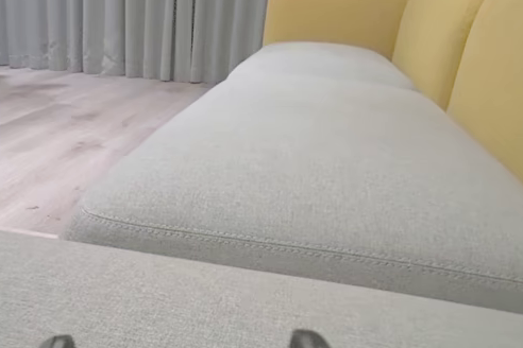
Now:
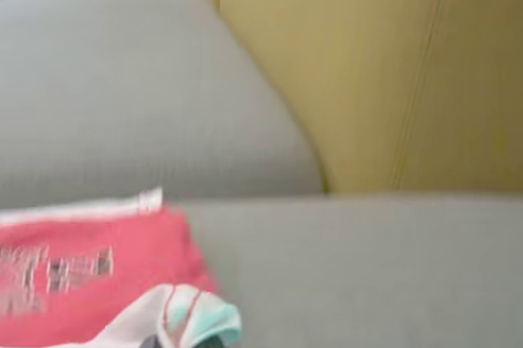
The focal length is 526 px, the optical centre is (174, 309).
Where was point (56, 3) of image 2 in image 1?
[300, 90]
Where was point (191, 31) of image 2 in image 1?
[446, 138]
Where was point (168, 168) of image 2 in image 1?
[465, 269]
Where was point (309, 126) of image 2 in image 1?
out of view
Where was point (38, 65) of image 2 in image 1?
[314, 146]
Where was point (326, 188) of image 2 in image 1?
out of view
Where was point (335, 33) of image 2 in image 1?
out of view
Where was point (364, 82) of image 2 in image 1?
out of view
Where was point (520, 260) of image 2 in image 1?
out of view
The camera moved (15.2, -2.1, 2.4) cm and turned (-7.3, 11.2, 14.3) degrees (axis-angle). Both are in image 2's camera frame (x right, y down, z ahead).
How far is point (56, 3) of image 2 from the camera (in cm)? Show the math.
Same point in image 1: (300, 90)
Lens distortion: small
Corrected for the turn = (300, 90) rotated by (7.3, -11.2, -14.3) degrees = (132, -1)
Parallax in x = 132 - 56 = 76 px
Pixels from centre = 132 - 174 = -42 px
Depth = (focal length × move right - pixels from centre × move ahead) / parallax = (526 × 15.2 - (-42) × 2.4) / 76 = (7995.2 - (-100.8)) / 76 = 8096 / 76 = 106.5 cm
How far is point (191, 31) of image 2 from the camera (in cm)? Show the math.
Same point in image 1: (446, 138)
Lens distortion: small
Corrected for the turn = (446, 138) rotated by (7.3, -11.2, -14.3) degrees = (282, 26)
Parallax in x = 282 - 191 = 91 px
Pixels from centre = 282 - 174 = 108 px
Depth = (focal length × move right - pixels from centre × move ahead) / parallax = (526 × 15.2 - 108 × 2.4) / 91 = (7995.2 - 259.2) / 91 = 7736 / 91 = 85.0 cm
